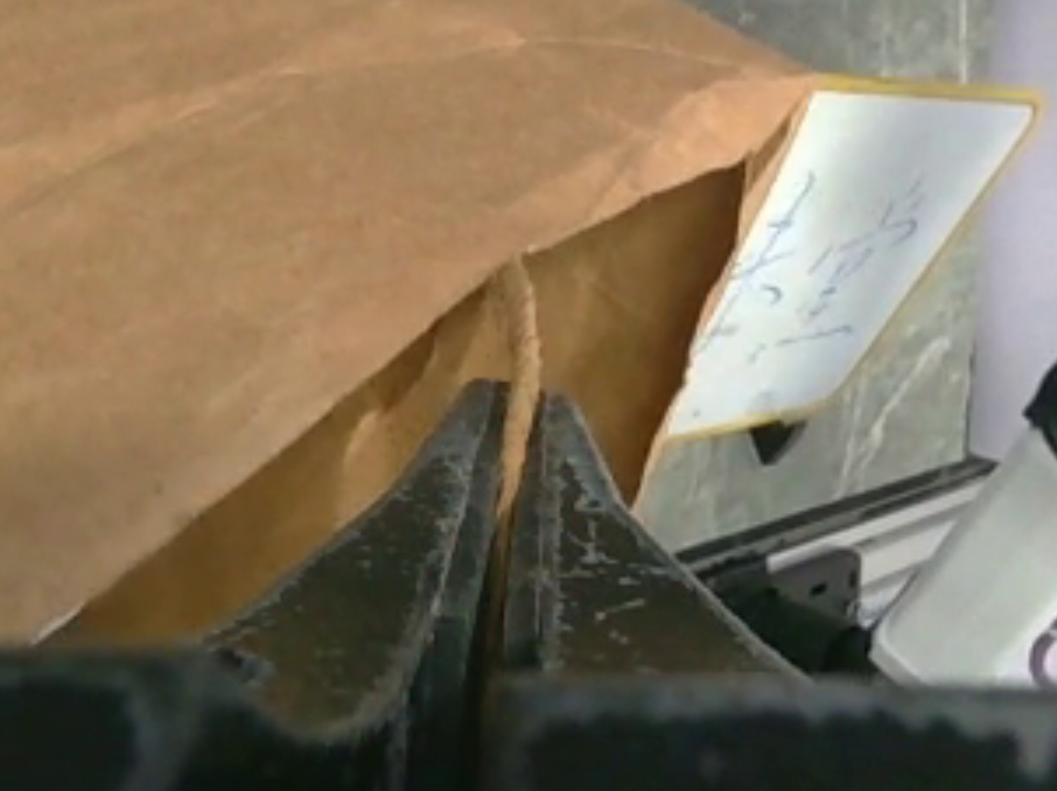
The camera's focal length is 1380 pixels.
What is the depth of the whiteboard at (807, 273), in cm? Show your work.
Real size ≈ 20.6 cm
Endpoints: (693, 436), (939, 87)
Size in the image = √((939 − 693)² + (436 − 87)²) = 427 px
Distance from the camera = focal length × real size ÷ size in the image = 1380 × 20.6 ÷ 427 = 66.6 cm
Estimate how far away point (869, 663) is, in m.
0.66
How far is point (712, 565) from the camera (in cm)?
74.1
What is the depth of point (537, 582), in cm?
8.9
